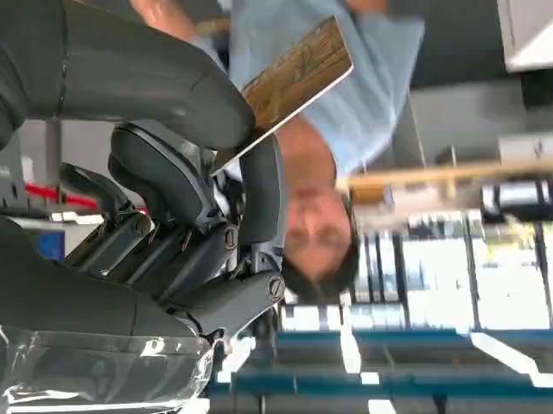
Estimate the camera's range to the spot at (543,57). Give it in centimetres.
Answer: 38.8 centimetres
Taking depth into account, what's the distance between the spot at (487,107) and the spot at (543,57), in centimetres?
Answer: 245.1 centimetres
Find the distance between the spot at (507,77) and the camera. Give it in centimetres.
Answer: 251.3 centimetres
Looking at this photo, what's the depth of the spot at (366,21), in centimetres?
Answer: 74.4 centimetres
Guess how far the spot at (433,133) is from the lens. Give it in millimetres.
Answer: 2565 millimetres
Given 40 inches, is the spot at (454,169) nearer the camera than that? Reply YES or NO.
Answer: NO
